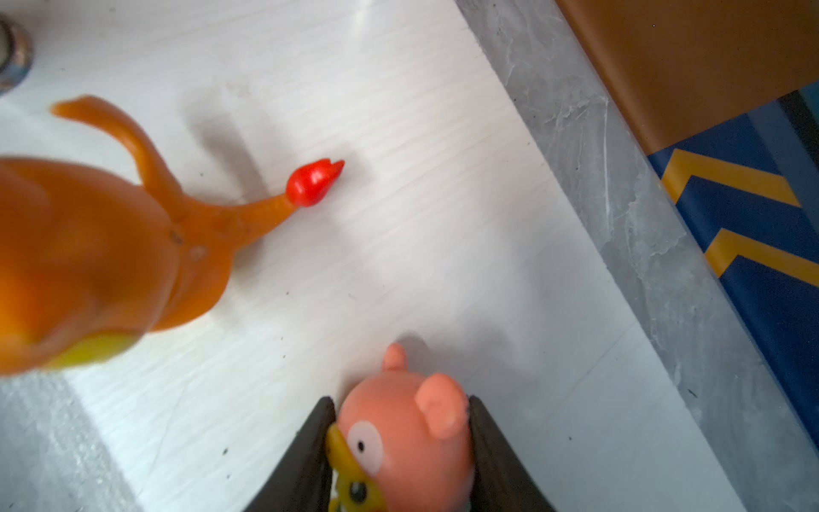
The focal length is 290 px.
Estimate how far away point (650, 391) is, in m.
0.141
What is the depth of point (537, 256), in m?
0.135
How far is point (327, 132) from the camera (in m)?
0.118
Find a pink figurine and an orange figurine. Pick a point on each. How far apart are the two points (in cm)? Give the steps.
Pink figurine: at (399, 440), depth ≈ 7.0 cm
Orange figurine: at (117, 253), depth ≈ 5.1 cm
Offset in the image plane ≈ 6.6 cm
Depth offset = 7.0 - 5.1 = 1.9 cm
Straight-line distance = √(offset in the image plane² + depth offset²) = √(6.6² + 1.9²) = 6.9 cm
